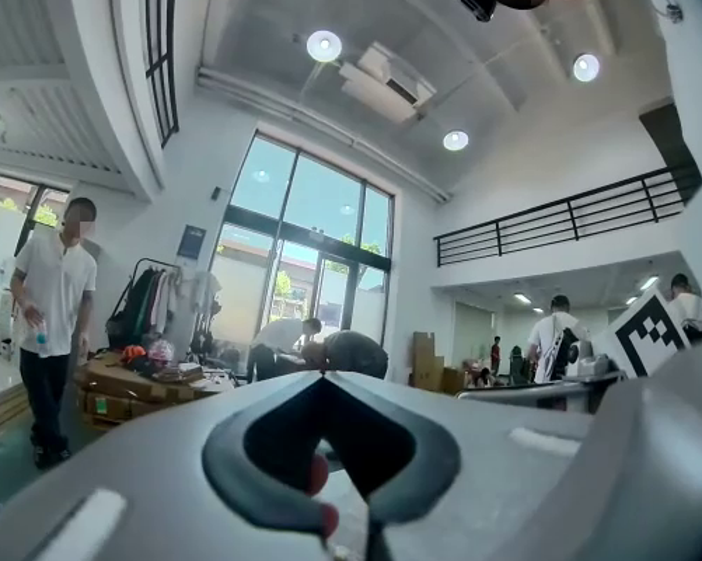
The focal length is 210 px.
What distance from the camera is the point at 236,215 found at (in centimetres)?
284.0

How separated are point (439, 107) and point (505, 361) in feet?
25.192

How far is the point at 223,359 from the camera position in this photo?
2688 mm

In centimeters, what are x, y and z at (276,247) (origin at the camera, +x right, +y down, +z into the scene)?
(-118.1, -52.6, 321.7)

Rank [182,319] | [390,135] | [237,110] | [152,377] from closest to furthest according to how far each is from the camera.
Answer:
[152,377], [182,319], [237,110], [390,135]

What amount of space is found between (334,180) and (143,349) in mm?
4121

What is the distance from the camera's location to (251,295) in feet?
9.749

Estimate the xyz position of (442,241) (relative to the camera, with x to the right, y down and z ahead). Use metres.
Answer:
(2.204, -0.904, 4.956)

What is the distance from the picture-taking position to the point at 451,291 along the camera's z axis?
16.853 ft

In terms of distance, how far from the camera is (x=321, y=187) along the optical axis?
383.2 cm

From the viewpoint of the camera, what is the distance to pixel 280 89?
9.667ft

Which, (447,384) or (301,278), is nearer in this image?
(301,278)

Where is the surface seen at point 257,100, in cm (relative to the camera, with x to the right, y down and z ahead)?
(-145.0, -297.8, 258.2)

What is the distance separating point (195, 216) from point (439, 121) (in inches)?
204.02

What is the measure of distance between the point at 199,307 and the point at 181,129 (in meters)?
2.798

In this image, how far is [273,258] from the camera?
3190 millimetres

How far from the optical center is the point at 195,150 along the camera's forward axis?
2.320m

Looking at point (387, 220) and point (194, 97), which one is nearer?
point (194, 97)

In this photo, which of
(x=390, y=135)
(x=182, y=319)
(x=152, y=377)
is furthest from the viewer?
(x=390, y=135)

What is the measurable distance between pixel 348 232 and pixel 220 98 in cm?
345.3

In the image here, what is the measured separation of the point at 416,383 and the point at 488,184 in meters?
4.456

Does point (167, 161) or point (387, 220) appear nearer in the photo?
point (167, 161)

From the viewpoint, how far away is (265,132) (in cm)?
315.7
